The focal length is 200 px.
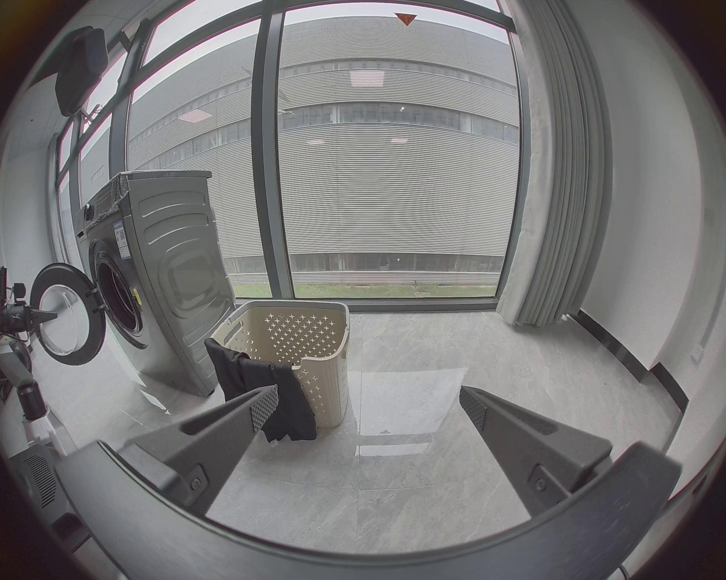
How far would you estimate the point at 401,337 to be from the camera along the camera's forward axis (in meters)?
1.006

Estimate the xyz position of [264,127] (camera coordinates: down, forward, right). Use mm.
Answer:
(-791, 721, -483)

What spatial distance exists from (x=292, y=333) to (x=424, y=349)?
61.4 cm

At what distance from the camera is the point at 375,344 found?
3.138 ft

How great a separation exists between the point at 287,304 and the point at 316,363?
0.972ft

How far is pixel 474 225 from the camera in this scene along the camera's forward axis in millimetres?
1075

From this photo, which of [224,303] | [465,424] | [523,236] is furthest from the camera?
[523,236]

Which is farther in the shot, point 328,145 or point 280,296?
point 280,296

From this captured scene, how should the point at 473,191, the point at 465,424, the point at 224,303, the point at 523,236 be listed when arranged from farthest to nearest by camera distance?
the point at 473,191 > the point at 523,236 > the point at 224,303 > the point at 465,424

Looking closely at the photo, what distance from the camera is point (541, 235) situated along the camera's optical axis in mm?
762

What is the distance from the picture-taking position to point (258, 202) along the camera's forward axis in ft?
2.846

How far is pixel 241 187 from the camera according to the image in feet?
3.091

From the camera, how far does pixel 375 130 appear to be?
848 mm

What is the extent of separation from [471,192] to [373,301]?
0.897 meters

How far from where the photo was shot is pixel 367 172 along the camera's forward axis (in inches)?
37.48

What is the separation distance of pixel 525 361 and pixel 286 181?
1.568 m

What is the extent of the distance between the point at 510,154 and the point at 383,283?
3.800 ft

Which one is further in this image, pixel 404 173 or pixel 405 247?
pixel 405 247

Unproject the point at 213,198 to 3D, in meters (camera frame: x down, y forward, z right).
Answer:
(-0.563, 0.962, -0.935)

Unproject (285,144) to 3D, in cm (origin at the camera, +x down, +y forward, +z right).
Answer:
(-78.2, 86.7, -42.5)

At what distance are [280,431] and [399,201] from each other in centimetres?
114.8

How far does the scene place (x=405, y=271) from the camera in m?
1.211

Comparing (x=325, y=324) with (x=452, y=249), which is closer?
(x=325, y=324)
